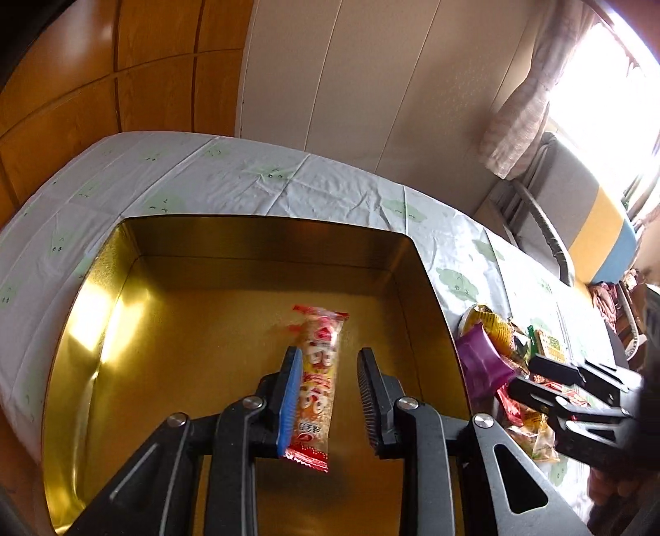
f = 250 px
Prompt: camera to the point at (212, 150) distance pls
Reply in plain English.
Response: The camera is separated from the point at (212, 150) by 34.6 cm.

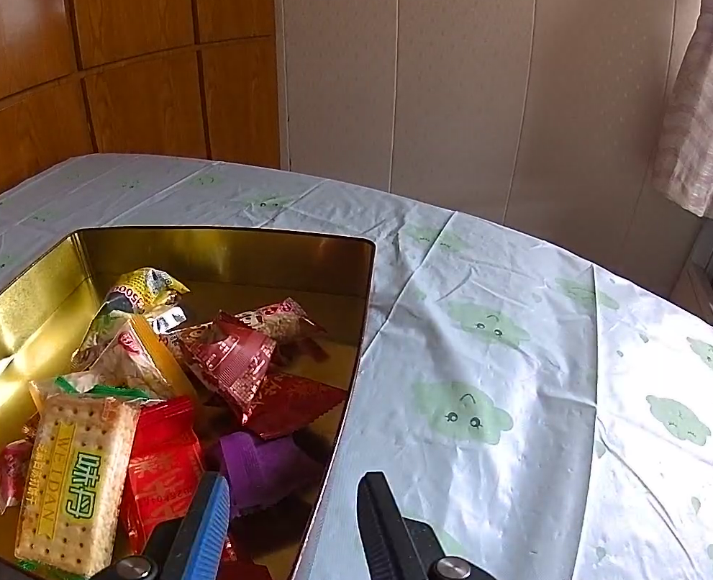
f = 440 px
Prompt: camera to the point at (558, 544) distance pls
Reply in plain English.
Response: The camera is separated from the point at (558, 544) by 18.9 cm.

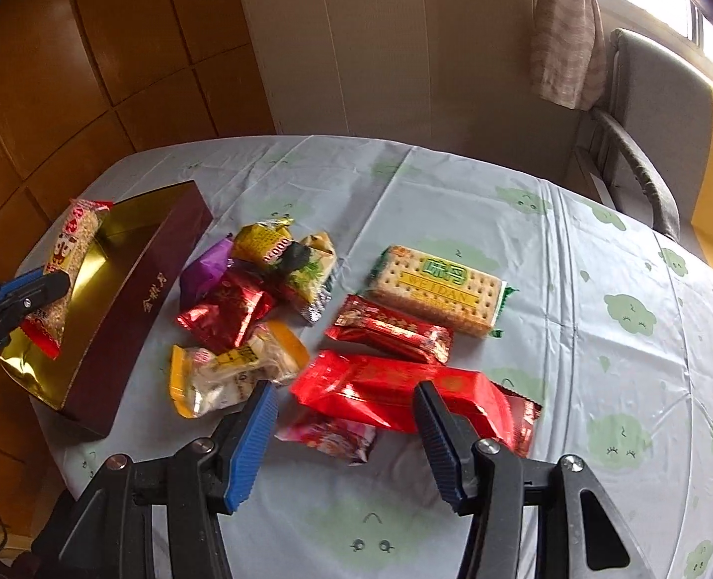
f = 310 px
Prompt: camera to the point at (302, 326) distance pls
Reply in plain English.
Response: The camera is separated from the point at (302, 326) by 21.9 cm.

